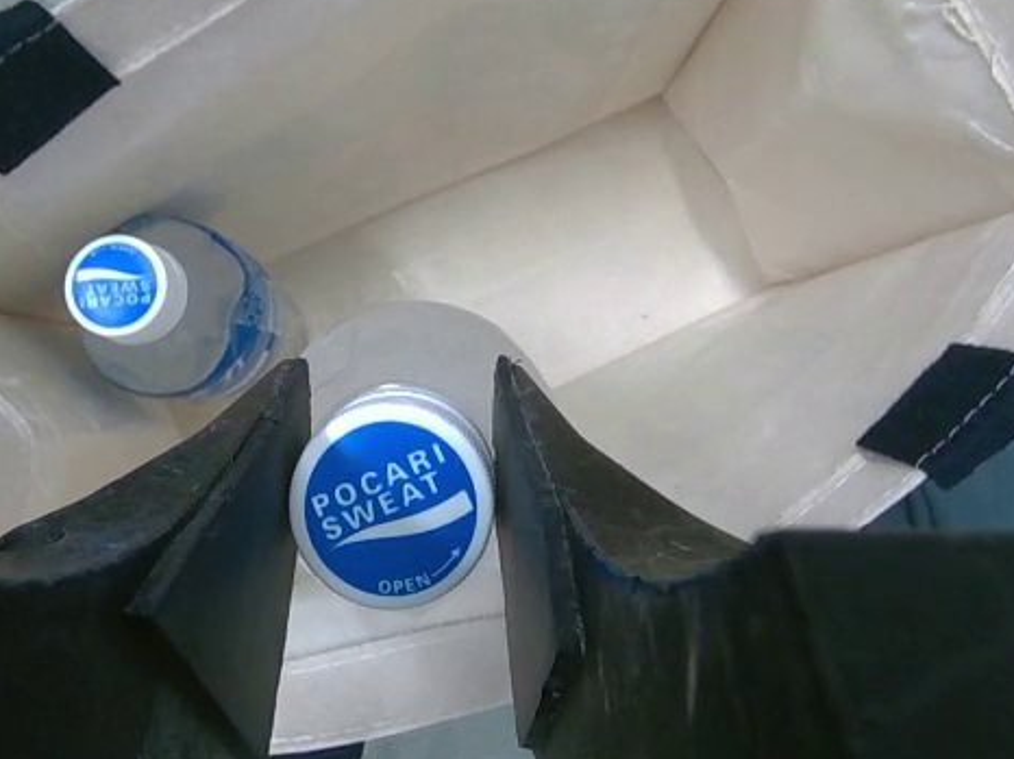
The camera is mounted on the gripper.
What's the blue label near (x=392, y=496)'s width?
24 mm
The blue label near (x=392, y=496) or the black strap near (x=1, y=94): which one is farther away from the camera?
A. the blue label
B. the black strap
B
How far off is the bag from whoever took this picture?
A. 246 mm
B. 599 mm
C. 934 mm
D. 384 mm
D
